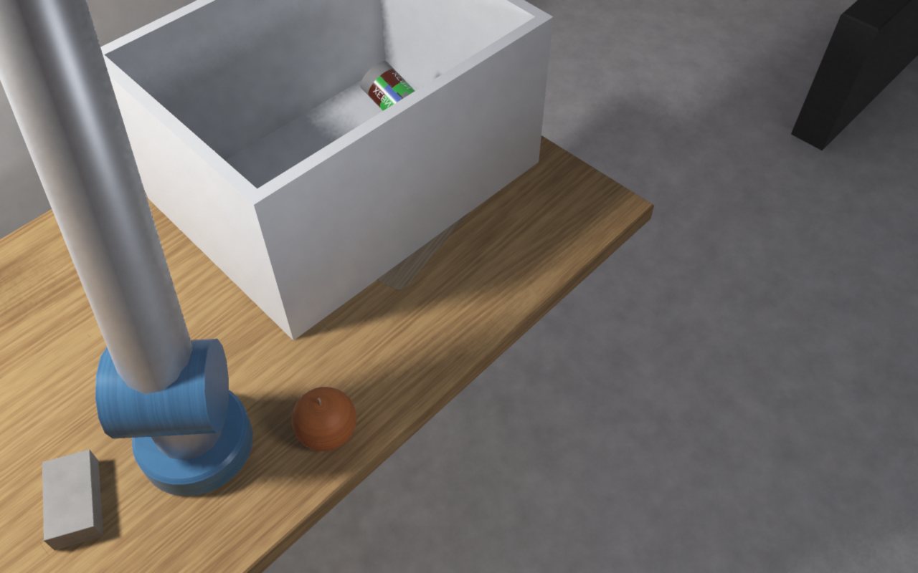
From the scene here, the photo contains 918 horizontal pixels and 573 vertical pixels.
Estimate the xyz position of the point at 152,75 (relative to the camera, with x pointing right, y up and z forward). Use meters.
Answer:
(-0.343, 0.236, 0.933)

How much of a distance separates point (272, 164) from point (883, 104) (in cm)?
175.8

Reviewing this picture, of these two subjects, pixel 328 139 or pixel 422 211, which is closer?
pixel 422 211

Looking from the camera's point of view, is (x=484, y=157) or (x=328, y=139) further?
(x=328, y=139)

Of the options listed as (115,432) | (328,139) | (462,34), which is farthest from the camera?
(328,139)

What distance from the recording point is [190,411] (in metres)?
0.715

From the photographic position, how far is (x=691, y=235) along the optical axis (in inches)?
74.82

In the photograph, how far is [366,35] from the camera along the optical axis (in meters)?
1.139

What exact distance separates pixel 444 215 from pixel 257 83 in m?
0.297

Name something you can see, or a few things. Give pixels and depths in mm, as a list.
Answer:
- block (72,500): 782 mm

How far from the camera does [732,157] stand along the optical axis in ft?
6.731

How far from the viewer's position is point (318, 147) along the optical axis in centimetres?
110.1

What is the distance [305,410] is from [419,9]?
21.64 inches

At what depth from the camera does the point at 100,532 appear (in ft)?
2.558

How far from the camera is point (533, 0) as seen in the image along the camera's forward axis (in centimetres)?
245.3

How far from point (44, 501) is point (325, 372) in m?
0.291

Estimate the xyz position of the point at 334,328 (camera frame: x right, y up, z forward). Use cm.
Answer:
(-13.9, -4.7, 93.0)

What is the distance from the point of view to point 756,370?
1682mm
